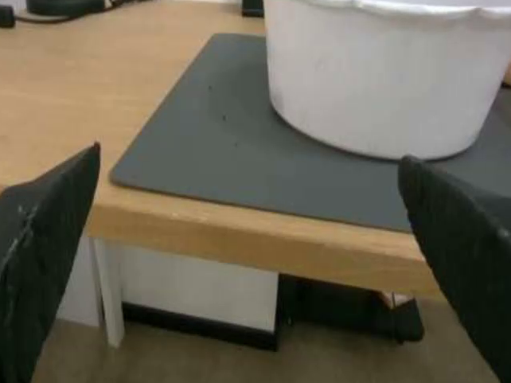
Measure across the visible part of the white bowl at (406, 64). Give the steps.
Real size ~ 18.0 cm
Opposite edges: (267, 54), (503, 72)
Apparent size = sqrt((503 - 267)**2 + (72 - 54)**2) = 237 px
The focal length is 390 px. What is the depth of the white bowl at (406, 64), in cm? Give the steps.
Depth = focal length * real size / apparent size = 390 * 18.0 / 237 = 29.6 cm
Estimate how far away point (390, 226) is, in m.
0.26
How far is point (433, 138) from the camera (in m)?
0.30
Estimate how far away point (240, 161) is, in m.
0.32
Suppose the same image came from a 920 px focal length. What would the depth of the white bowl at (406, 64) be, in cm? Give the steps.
Depth = focal length * real size / apparent size = 920 * 18.0 / 237 = 69.9 cm
